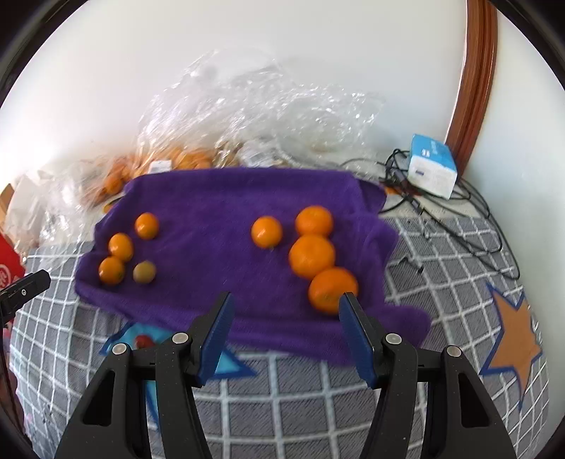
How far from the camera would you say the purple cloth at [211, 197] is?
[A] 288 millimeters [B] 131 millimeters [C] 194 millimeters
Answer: A
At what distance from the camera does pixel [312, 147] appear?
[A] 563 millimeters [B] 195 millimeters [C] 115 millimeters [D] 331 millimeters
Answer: D
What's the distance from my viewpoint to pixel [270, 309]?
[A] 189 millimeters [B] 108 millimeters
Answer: A
